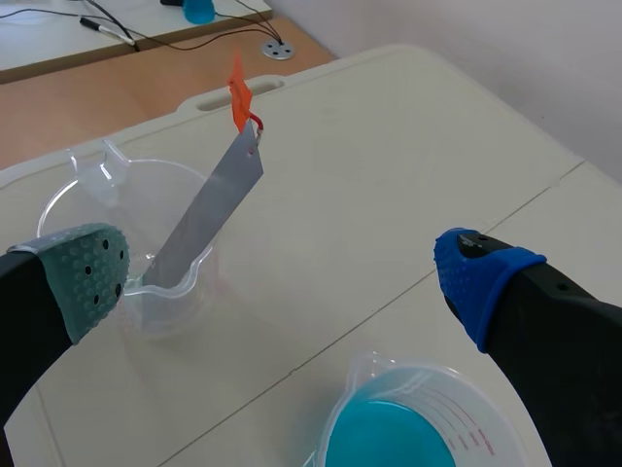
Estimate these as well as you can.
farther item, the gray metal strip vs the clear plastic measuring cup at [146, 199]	The clear plastic measuring cup
